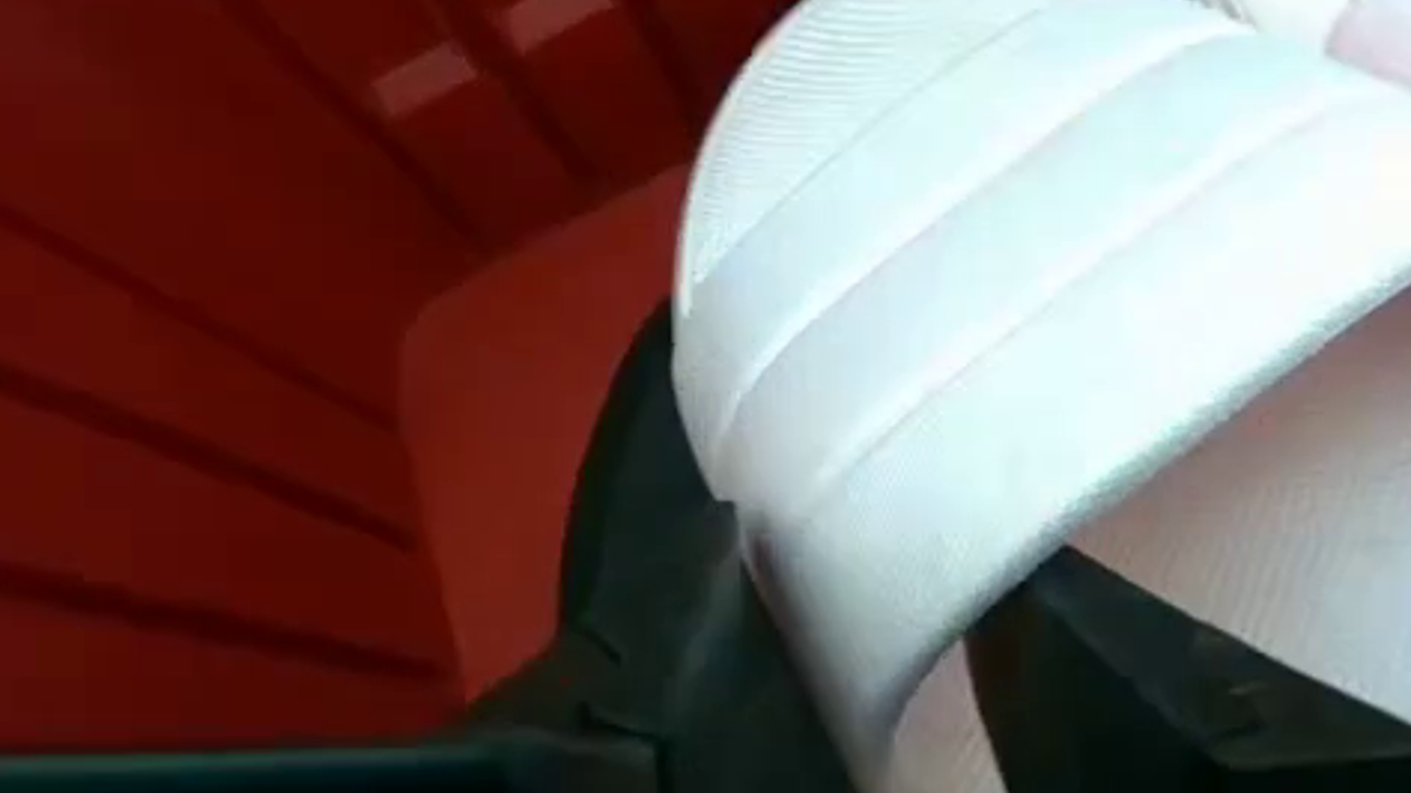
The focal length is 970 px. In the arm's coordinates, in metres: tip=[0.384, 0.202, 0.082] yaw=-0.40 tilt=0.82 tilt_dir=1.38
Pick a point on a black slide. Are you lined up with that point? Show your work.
Black slide: at (666, 567)
Going straight down, the gripper lands at: (848, 533)
Offset right in the image ≈ -0.013 m
Offset up in the image ≈ -0.010 m
Image right, in the arm's axes = (cos(yaw), sin(yaw)) = (cos(-0.40), sin(-0.40)) = (0.921, -0.389)
Image up, in the arm's axes = (-sin(yaw), cos(yaw)) = (0.389, 0.921)
Move = offset right * image right + offset up * image up = -0.013 * (0.921, -0.389) + (-0.010) * (0.389, 0.921) = (-0.016, -0.004) m
New position = tip + move = (0.384, 0.202) + (-0.016, -0.004) = (0.368, 0.198) m
Distance to move = sqrt((-0.016)^2 + (-0.004)^2) = 0.016 m
Lined up (within 0.02 m)? 0.016 < 0.02, so yes
